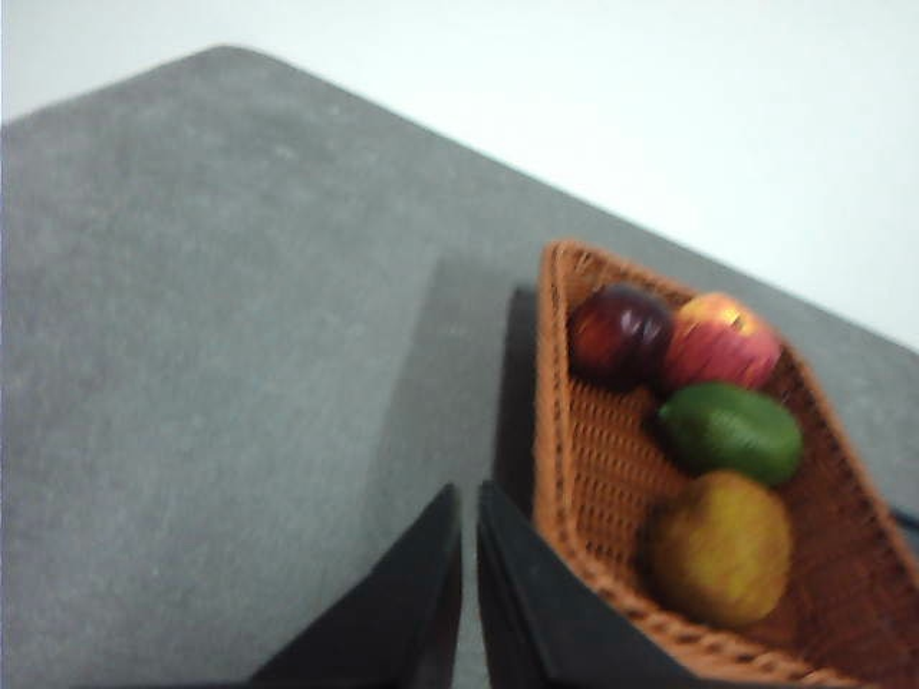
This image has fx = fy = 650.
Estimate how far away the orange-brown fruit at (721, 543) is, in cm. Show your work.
Actual size ≈ 6.9 cm
Opposite edges: (686, 614), (753, 481)
Apparent size = √((753 − 686)² + (614 − 481)²) = 149 px
Distance from the camera = focal length × actual size ÷ apparent size = 650 × 6.9 ÷ 149 = 30.1 cm
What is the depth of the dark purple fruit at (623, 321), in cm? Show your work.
Actual size ≈ 6.1 cm
Opposite edges: (600, 383), (636, 288)
Apparent size = √((636 − 600)² + (383 − 288)²) = 102 px
Distance from the camera = focal length × actual size ÷ apparent size = 650 × 6.1 ÷ 102 = 38.9 cm
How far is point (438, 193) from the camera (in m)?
0.58
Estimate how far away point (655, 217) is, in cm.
74.2
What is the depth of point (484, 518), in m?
0.10
